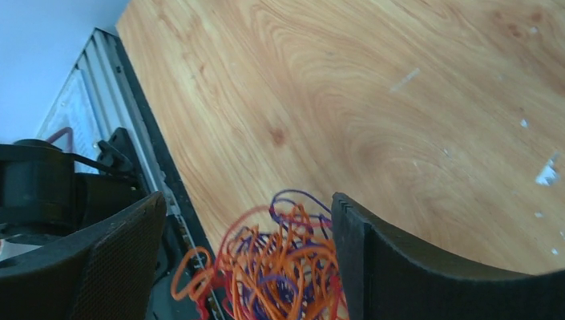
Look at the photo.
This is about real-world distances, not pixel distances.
Between the point at column 341, row 257 and the point at column 417, row 30, the distance is 17 centimeters.
Between the point at column 534, row 200 and the point at column 240, row 149, the distance is 21 centimeters.
Between the point at column 393, row 14 and the point at column 273, row 227, the distance is 18 centimeters.
Given the point at column 393, row 14 and the point at column 341, row 257, the farther one from the lens is the point at column 393, row 14.
The range from the camera to the point at column 273, row 227 is 27 centimeters.
